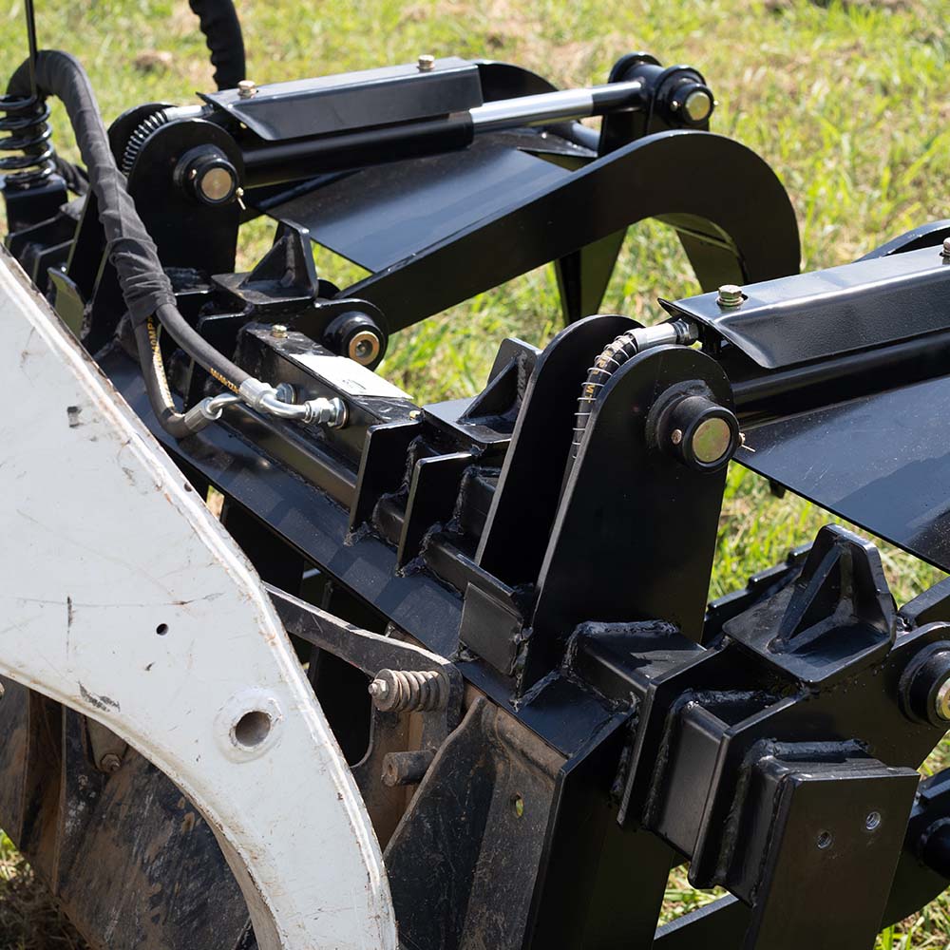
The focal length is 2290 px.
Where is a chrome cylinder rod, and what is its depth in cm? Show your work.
Position in the image: (556, 106)
Opposite edges: (472, 120), (641, 93)
Span in pixels = √((641 − 472)² + (120 − 93)²) = 171 px
True span ≈ 25.9 cm
Depth = focal length × true span ÷ span in pixels = 2290 × 25.9 ÷ 171 = 346.8 cm
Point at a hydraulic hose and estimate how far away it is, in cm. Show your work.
Position in the image: (121, 216)
Opposite edges: (44, 50), (235, 389)
Span in pixels = √((235 − 44)² + (389 − 50)²) = 389 px
True span ≈ 48.0 cm
Depth = focal length × true span ÷ span in pixels = 2290 × 48.0 ÷ 389 = 282.6 cm
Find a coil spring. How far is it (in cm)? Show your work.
Position in the image: (408, 691)
Opposite edges: (370, 691), (445, 690)
Span in pixels = √((445 − 370)² + (691 − 690)²) = 75 px
True span ≈ 7.7 cm
Depth = focal length × true span ÷ span in pixels = 2290 × 7.7 ÷ 75 = 235.1 cm
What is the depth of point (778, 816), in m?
2.179
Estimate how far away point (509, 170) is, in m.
3.363
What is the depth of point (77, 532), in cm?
194.3
